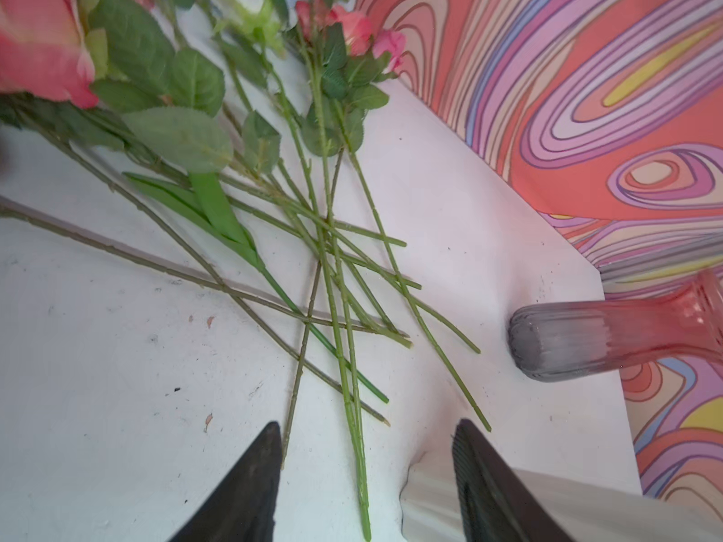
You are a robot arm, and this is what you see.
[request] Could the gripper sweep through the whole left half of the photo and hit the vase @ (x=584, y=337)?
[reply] no
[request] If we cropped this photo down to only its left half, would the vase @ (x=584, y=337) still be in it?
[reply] no
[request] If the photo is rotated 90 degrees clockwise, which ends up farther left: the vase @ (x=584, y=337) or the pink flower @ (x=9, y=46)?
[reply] the vase
